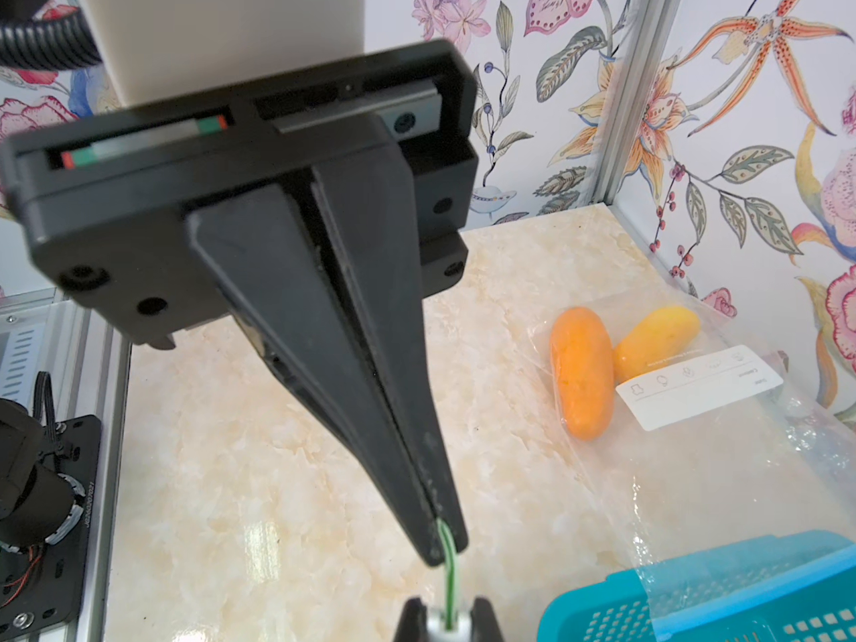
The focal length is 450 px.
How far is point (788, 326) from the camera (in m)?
0.508
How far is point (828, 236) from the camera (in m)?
0.446
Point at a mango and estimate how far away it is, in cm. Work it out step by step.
Pixel: (579, 336)
Edges: (577, 308), (590, 440)
Size in the image = √((590 - 577)² + (440 - 308)²) = 133 px
Physical size ≈ 14.4 cm
Depth = focal length · physical size / size in the image = 450 · 14.4 / 133 = 48.7 cm
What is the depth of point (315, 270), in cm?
8.7
